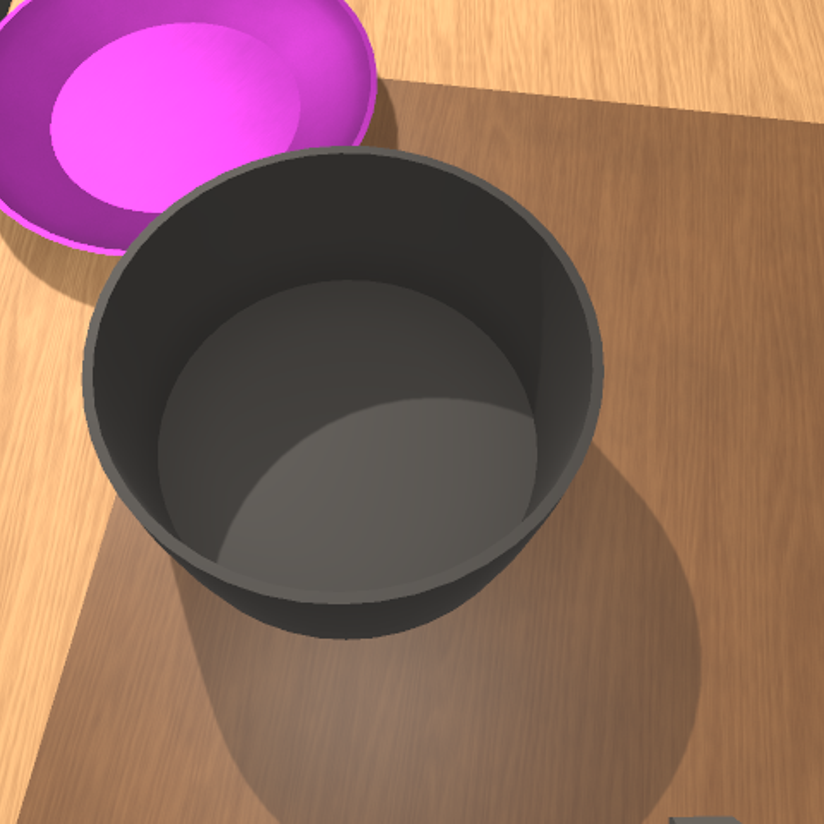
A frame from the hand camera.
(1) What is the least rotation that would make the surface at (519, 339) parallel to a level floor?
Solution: ~85 degrees
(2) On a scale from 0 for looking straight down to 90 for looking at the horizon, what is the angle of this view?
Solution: ~26 degrees
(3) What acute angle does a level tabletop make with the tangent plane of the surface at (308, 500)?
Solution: ~0 degrees
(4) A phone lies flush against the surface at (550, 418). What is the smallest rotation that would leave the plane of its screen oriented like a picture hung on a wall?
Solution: ~5 degrees
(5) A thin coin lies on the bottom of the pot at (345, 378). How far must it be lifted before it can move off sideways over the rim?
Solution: ~10.2 cm
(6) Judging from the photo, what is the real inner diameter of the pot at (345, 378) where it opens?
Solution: ~22.2 cm
